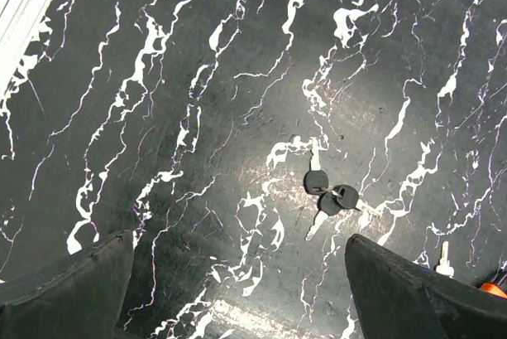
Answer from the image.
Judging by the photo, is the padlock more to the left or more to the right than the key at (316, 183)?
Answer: right
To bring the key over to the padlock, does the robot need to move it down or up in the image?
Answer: down
